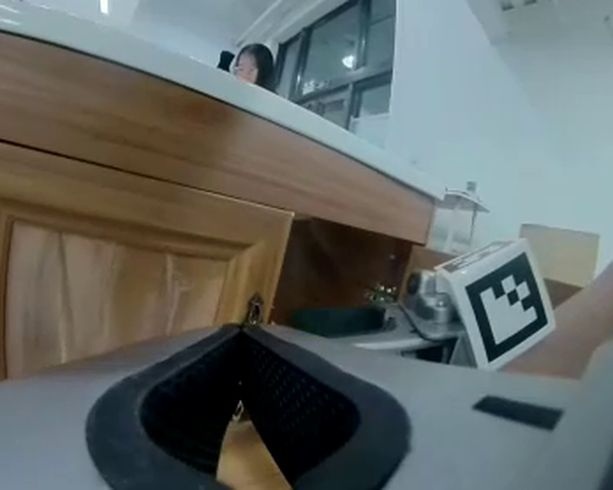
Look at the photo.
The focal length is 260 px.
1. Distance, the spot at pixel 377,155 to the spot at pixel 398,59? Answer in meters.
3.323 m
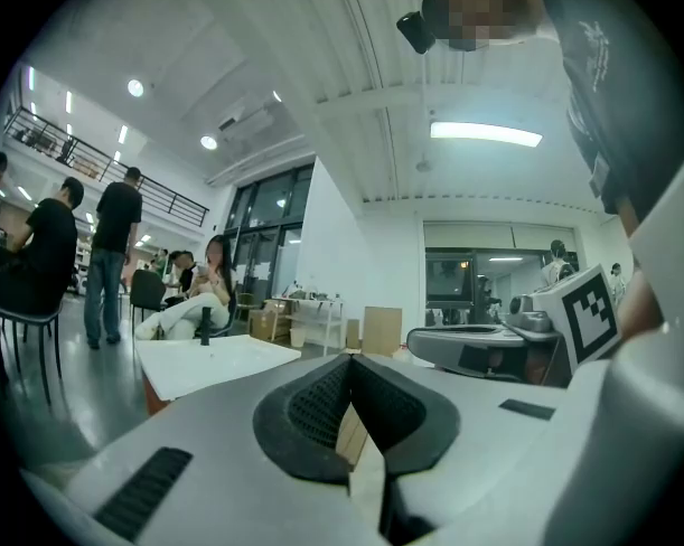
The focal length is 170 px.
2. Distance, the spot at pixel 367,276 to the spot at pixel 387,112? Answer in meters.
2.285 m
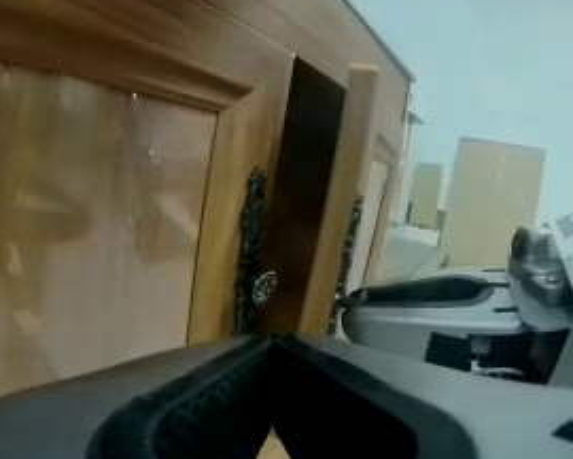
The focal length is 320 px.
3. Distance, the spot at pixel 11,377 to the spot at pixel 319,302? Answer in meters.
0.168 m
